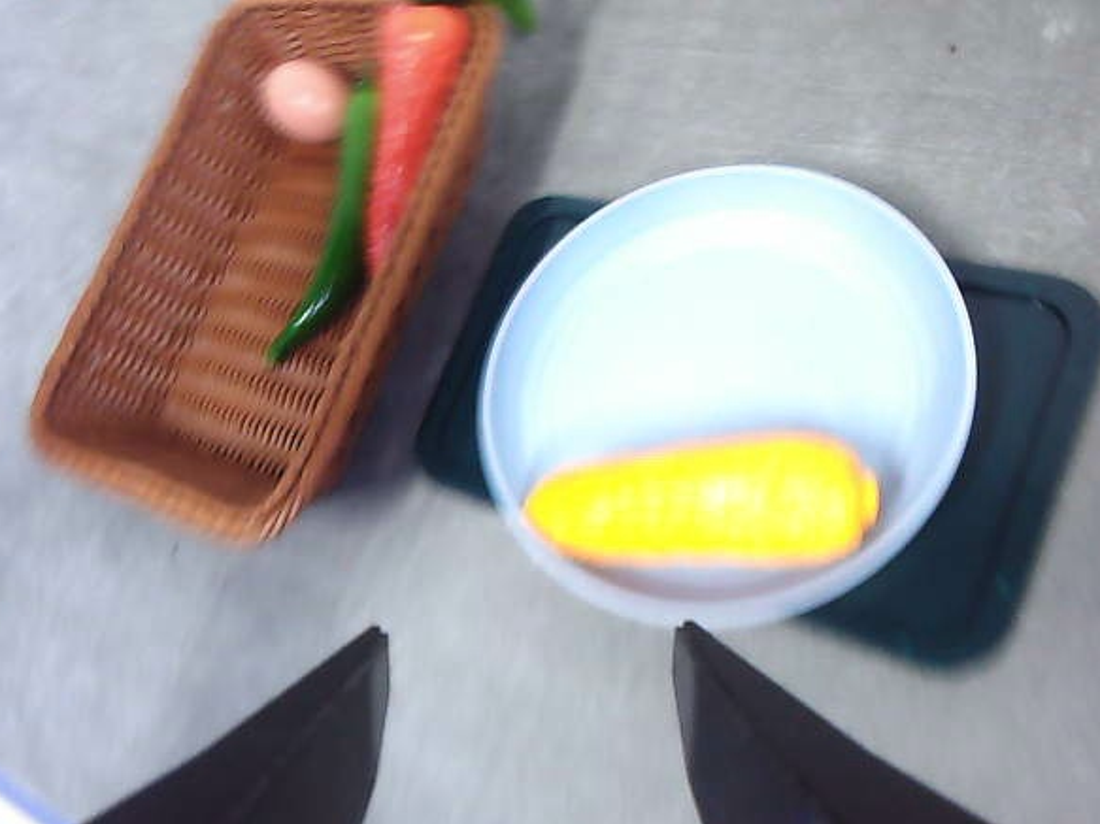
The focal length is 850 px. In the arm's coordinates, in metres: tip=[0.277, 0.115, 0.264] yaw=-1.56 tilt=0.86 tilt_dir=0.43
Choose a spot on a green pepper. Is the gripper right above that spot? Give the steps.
Green pepper: at (334, 253)
Spot straight below the gripper: (796, 749)
Error right in the picture ≈ -0.198 m
Error up in the picture ≈ 0.243 m
Picture right, in the arm's axes = (cos(yaw), sin(yaw)) = (cos(-1.56), sin(-1.56)) = (0.011, -1.000)
Picture up, in the arm's axes = (-sin(yaw), cos(yaw)) = (1.000, 0.011)
Move = error right * picture right + error up * picture up = -0.198 * (0.011, -1.000) + 0.243 * (1.000, 0.011) = (0.241, 0.201) m
Goal = tip + move = (0.277, 0.115) + (0.241, 0.201) = (0.518, 0.316) m
Length of the move = sqrt(0.241^2 + 0.201^2) = 0.314 m
Lined up (within 0.02 m)? 0.314 >= 0.02, so no
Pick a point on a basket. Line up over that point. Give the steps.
Basket: at (195, 302)
Spot straight below the gripper: (796, 749)
Error right in the picture ≈ -0.311 m
Error up in the picture ≈ 0.251 m
Picture right, in the arm's axes = (cos(yaw), sin(yaw)) = (cos(-1.56), sin(-1.56)) = (0.011, -1.000)
Picture up, in the arm's axes = (-sin(yaw), cos(yaw)) = (1.000, 0.011)
Move = error right * picture right + error up * picture up = -0.311 * (0.011, -1.000) + 0.251 * (1.000, 0.011) = (0.248, 0.314) m
Goal = tip + move = (0.277, 0.115) + (0.248, 0.314) = (0.525, 0.429) m
Length of the move = sqrt(0.248^2 + 0.314^2) = 0.400 m
Lined up to begin with (within 0.02 m)? 0.400 >= 0.02, so no
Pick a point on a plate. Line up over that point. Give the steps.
Plate: at (740, 302)
Spot straight below the gripper: (796, 749)
Error right in the picture ≈ -0.001 m
Error up in the picture ≈ 0.187 m
Picture right, in the arm's axes = (cos(yaw), sin(yaw)) = (cos(-1.56), sin(-1.56)) = (0.011, -1.000)
Picture up, in the arm's axes = (-sin(yaw), cos(yaw)) = (1.000, 0.011)
Move = error right * picture right + error up * picture up = -0.001 * (0.011, -1.000) + 0.187 * (1.000, 0.011) = (0.187, 0.003) m
Goal = tip + move = (0.277, 0.115) + (0.187, 0.003) = (0.464, 0.118) m
Length of the move = sqrt(0.187^2 + 0.003^2) = 0.187 m
Lined up to begin with (within 0.02 m)? 0.187 >= 0.02, so no
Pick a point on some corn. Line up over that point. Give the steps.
Corn: at (702, 500)
Spot straight below the gripper: (796, 749)
Error right in the picture ≈ -0.016 m
Error up in the picture ≈ 0.084 m
Picture right, in the arm's axes = (cos(yaw), sin(yaw)) = (cos(-1.56), sin(-1.56)) = (0.011, -1.000)
Picture up, in the arm's axes = (-sin(yaw), cos(yaw)) = (1.000, 0.011)
Move = error right * picture right + error up * picture up = -0.016 * (0.011, -1.000) + 0.084 * (1.000, 0.011) = (0.084, 0.017) m
Goal = tip + move = (0.277, 0.115) + (0.084, 0.017) = (0.361, 0.132) m
Length of the move = sqrt(0.084^2 + 0.017^2) = 0.086 m
Lined up to begin with (within 0.02 m)? 0.086 >= 0.02, so no
